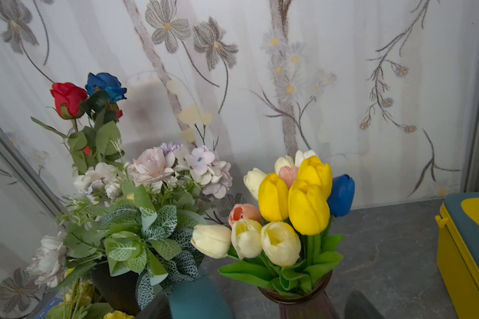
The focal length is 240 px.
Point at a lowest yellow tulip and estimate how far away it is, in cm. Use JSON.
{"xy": [309, 211], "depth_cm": 20.6}
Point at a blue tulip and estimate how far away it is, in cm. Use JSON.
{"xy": [340, 198], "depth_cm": 25.9}
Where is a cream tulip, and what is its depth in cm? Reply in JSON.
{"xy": [246, 228], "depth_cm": 22.8}
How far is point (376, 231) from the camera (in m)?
0.586
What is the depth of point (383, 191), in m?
0.649
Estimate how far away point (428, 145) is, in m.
0.580
